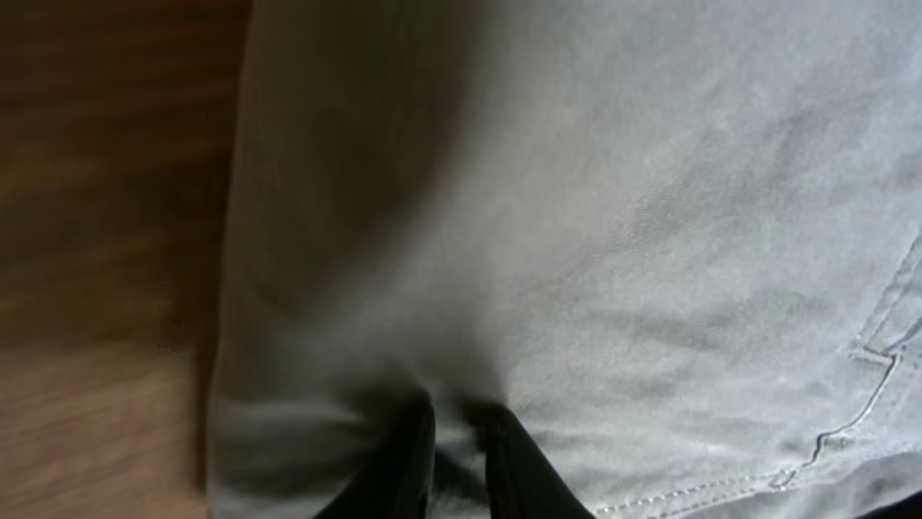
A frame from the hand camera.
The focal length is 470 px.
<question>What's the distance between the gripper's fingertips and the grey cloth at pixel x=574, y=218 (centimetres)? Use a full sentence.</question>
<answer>The separation between the fingertips and the grey cloth at pixel x=574, y=218 measures 4.9cm.</answer>
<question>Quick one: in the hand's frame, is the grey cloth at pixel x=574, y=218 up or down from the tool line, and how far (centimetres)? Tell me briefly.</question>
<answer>Shift 3.7cm up.</answer>
